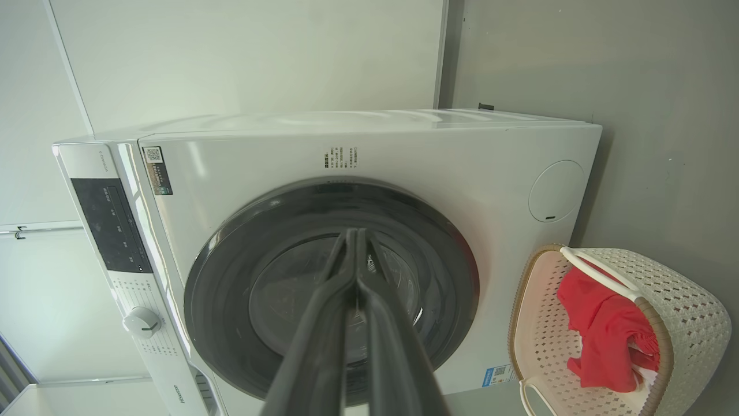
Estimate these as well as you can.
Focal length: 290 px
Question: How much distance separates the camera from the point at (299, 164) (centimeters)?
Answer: Approx. 40.4 centimeters.

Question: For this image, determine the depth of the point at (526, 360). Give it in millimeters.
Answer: Approx. 535 millimeters.

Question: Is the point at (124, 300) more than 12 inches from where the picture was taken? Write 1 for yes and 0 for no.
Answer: 1

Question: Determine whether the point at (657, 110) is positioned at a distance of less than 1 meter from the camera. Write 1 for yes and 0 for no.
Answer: 1

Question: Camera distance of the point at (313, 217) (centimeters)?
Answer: Approx. 41.4 centimeters.

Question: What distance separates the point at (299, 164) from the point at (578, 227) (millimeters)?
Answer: Approx. 530 millimeters.

